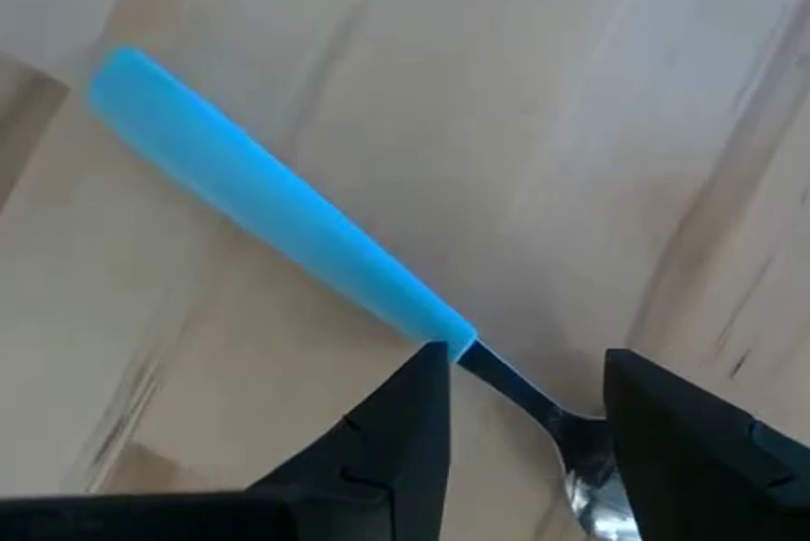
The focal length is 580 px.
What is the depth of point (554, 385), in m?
0.118
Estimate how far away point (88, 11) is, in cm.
11.3
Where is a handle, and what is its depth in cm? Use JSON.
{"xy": [158, 115], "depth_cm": 10.4}
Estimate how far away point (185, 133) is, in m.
0.104
